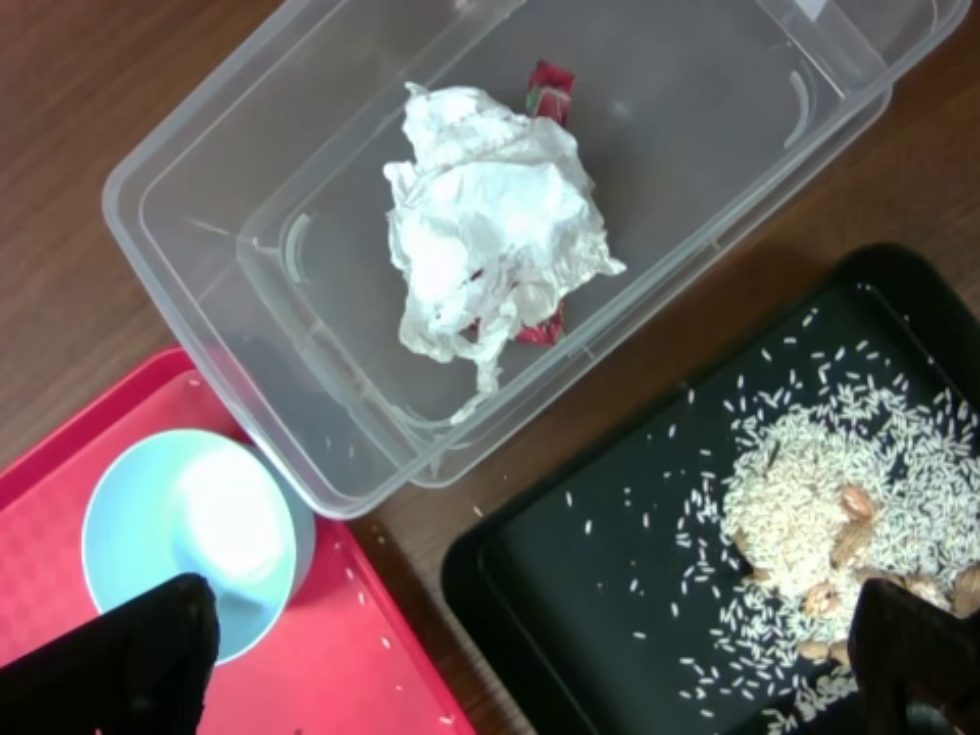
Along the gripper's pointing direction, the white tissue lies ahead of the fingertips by 241 millimeters.
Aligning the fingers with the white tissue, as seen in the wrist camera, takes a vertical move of 5 millimeters up.
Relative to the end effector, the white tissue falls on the left.
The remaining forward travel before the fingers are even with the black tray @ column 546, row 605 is 194 millimeters.
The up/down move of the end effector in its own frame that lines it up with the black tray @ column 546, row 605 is 190 millimeters down.
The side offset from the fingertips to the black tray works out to 6 millimeters right.
